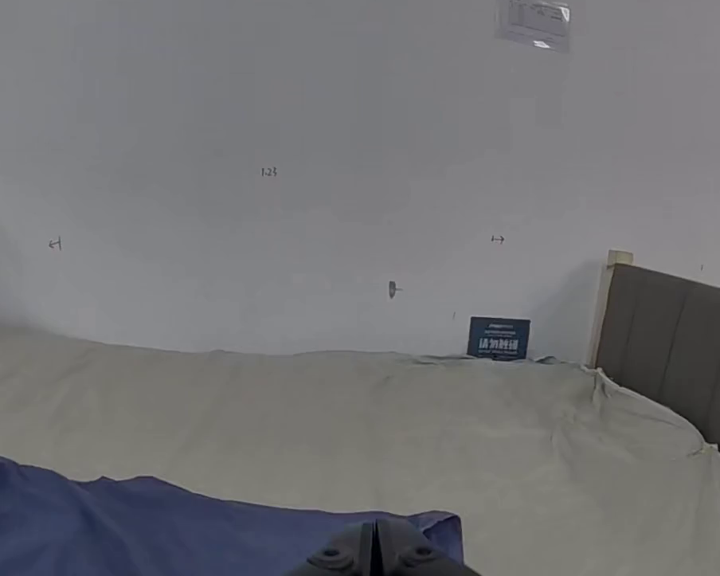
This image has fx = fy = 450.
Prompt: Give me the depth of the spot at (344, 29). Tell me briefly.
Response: 107.5 cm from the camera.

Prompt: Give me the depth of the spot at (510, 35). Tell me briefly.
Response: 108.3 cm from the camera.

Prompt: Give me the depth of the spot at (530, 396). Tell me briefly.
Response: 90.0 cm from the camera.

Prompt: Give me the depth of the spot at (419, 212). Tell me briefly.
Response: 116.2 cm from the camera.

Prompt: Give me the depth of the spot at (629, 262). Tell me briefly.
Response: 109.9 cm from the camera.

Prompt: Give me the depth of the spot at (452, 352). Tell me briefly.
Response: 122.3 cm from the camera.

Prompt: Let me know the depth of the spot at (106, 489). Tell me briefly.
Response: Close to 48.0 cm.

